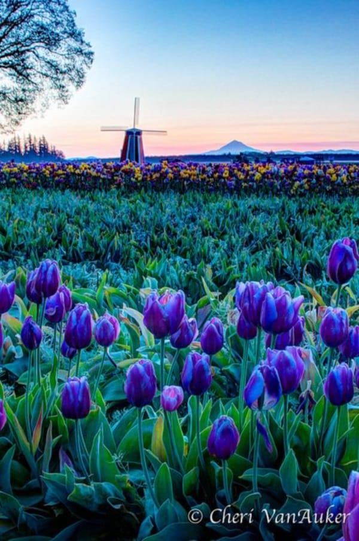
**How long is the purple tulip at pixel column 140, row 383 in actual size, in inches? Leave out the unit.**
2.5

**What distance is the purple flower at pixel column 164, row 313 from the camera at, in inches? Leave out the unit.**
48.1

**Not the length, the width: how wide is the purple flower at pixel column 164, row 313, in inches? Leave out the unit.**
2.2

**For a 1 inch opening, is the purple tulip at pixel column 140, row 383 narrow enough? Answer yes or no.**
No

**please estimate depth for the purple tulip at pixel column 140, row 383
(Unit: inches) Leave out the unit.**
43.9

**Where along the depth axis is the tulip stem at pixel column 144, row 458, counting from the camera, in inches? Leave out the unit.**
45.3

